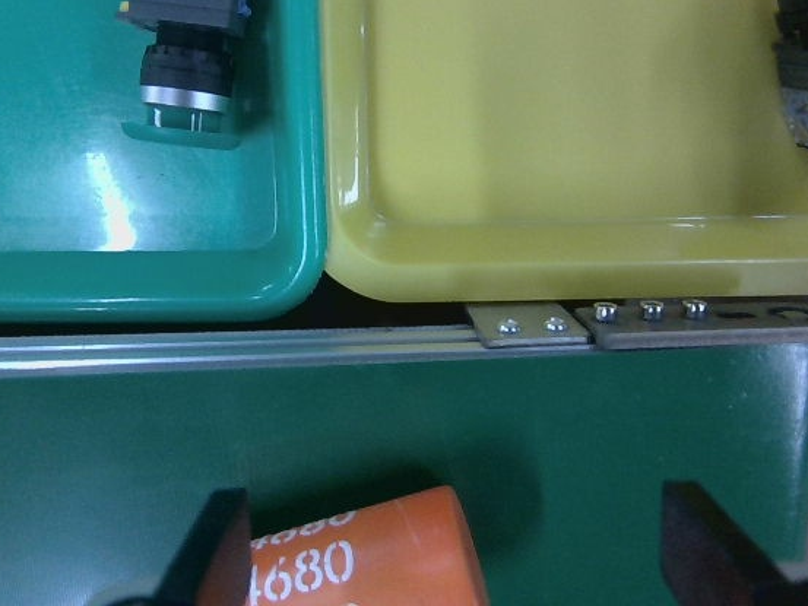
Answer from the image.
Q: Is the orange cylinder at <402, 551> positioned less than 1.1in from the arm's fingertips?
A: no
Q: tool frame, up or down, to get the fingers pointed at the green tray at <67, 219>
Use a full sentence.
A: For pointing at the green tray at <67, 219>, the required vertical shift in the gripper's own frame is up.
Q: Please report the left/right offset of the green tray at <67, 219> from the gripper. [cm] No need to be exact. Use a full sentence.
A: The sideways correction needed to align the end effector with the green tray at <67, 219> is 14cm left.
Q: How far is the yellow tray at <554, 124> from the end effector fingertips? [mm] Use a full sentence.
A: The separation between the fingertips and the yellow tray at <554, 124> measures 151mm.
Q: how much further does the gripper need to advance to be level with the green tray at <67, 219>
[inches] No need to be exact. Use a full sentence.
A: The fingertips would come level with the green tray at <67, 219> after a forward move of 4in.
